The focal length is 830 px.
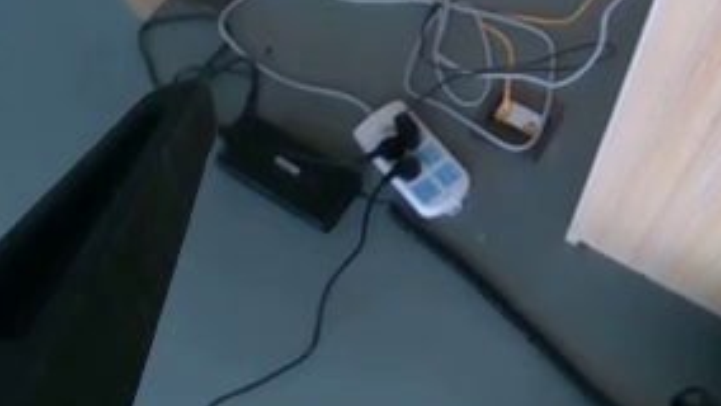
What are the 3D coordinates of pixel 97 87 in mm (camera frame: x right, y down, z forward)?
(-349, -159, 1204)

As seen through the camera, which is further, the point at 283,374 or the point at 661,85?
the point at 283,374

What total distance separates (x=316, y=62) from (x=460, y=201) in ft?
0.93

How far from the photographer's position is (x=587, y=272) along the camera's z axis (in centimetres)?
105.3

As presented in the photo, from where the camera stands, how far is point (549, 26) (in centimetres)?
116.8

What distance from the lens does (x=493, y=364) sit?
103.1 cm

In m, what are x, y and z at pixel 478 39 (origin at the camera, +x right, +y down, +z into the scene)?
(0.167, -0.230, 1.171)

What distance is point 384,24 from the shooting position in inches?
47.09

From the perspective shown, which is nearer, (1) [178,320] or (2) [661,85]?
(2) [661,85]

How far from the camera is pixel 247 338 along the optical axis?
106.5 centimetres

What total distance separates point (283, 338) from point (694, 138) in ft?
1.83

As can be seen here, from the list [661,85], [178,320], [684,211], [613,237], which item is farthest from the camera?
[178,320]

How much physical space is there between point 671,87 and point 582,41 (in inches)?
19.73

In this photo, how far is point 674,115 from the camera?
0.71 metres

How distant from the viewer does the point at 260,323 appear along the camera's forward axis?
1.07 metres

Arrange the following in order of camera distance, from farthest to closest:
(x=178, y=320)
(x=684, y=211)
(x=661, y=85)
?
1. (x=178, y=320)
2. (x=684, y=211)
3. (x=661, y=85)

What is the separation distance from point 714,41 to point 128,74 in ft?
2.75

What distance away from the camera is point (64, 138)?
118.0 centimetres

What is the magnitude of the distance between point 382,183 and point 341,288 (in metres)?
0.14

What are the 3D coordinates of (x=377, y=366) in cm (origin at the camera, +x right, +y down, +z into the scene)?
(2.4, 19.3, 104.1)

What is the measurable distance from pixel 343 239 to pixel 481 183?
19.1 cm

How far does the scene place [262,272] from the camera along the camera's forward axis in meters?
1.09
